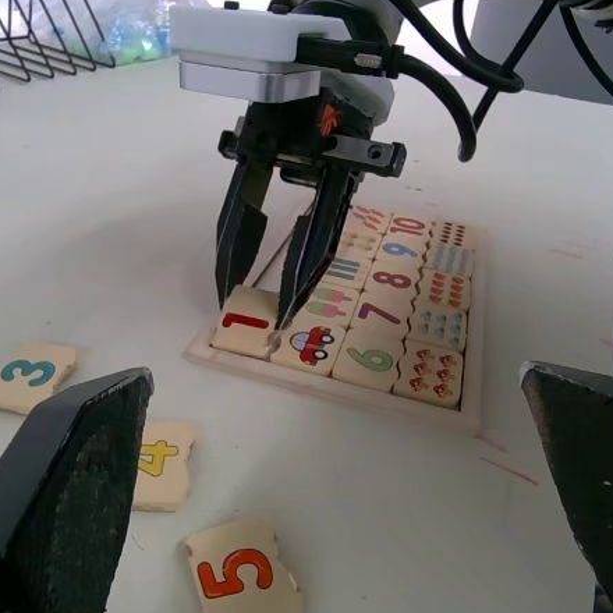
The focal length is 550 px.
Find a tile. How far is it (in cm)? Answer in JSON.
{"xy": [254, 605], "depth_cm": 15.3}
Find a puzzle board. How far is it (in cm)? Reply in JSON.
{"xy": [428, 319], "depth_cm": 27.7}
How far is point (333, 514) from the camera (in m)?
0.186
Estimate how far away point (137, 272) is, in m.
0.300
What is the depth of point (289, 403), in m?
0.229
